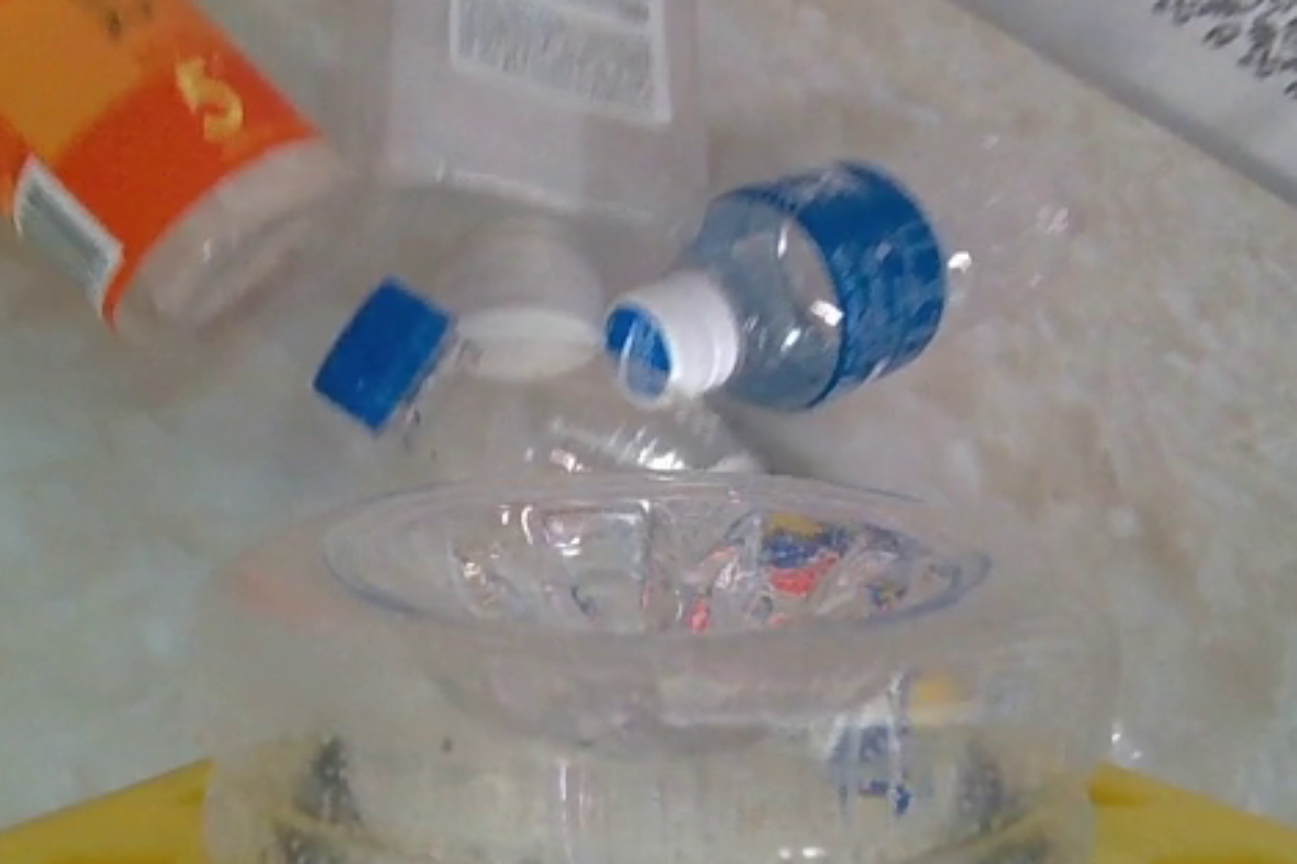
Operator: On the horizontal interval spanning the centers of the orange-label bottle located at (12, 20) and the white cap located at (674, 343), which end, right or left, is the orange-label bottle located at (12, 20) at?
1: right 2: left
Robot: 2: left
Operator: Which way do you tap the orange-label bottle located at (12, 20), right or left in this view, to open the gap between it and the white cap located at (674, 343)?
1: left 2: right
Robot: 1: left
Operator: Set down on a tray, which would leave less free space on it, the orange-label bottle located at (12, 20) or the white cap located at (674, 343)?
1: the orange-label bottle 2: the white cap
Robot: 1: the orange-label bottle
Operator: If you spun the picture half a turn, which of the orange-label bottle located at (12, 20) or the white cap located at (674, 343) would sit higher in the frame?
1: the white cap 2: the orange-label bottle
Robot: 1: the white cap
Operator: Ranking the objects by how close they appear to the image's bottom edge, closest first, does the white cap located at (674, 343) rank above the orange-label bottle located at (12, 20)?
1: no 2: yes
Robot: 2: yes
